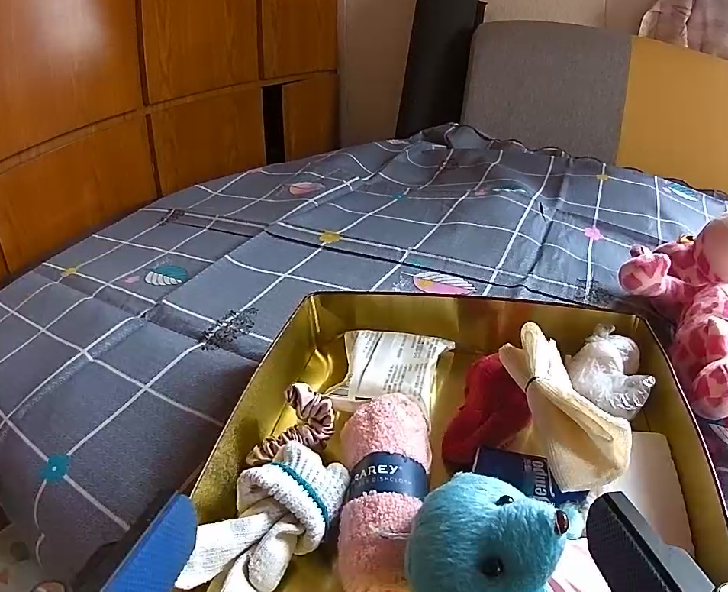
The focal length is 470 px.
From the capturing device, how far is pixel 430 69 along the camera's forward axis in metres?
1.104

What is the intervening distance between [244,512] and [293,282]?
310mm

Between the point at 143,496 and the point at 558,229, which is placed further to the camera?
the point at 558,229

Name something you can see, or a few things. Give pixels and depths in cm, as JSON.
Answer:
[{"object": "red cloth", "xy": [482, 414], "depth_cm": 27.6}, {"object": "cream cloth", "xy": [570, 418], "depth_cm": 22.4}, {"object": "gold tin tray", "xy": [278, 354], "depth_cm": 32.2}, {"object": "scrunchie", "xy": [310, 414], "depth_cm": 27.2}, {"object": "blue plush toy", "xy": [486, 570], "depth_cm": 15.2}, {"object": "headboard", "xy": [692, 120], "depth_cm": 78.2}]

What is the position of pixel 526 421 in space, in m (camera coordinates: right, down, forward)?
(0.095, 0.072, 0.255)

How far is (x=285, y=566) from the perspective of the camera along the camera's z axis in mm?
199

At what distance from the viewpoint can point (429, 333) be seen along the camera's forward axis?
37.7 cm

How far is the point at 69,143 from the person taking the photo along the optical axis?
70.4cm

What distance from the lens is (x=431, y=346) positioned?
0.342 metres

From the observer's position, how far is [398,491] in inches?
8.72

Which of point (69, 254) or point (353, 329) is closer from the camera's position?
point (353, 329)

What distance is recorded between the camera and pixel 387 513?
0.209 m

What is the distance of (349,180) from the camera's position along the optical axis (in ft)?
2.575

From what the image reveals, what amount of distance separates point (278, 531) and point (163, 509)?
0.132 metres

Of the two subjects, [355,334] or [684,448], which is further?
[355,334]

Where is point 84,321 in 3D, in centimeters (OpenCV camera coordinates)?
(-30.7, 1.9, 45.0)

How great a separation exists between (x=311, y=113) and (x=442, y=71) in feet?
1.373

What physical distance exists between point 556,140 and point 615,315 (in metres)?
0.763
